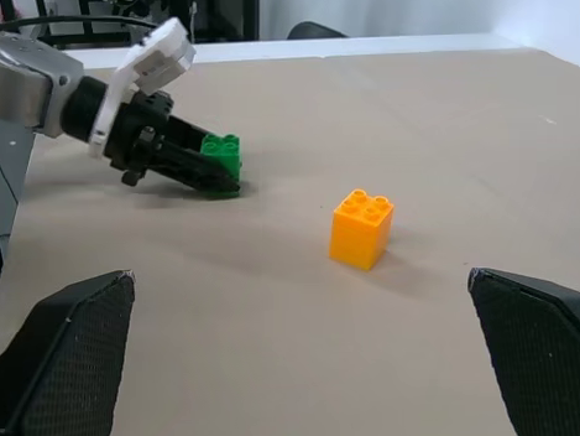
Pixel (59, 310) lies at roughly 7.1cm from the camera.
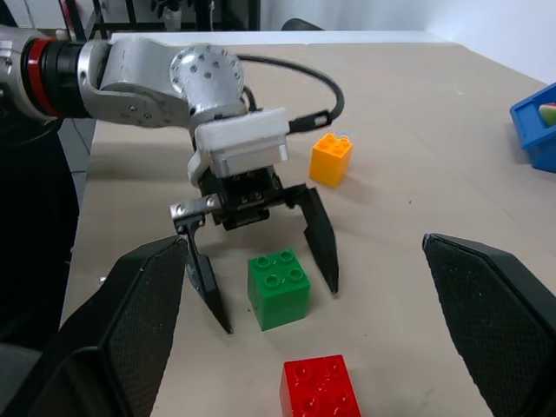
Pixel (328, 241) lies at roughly 24.4cm from the camera.
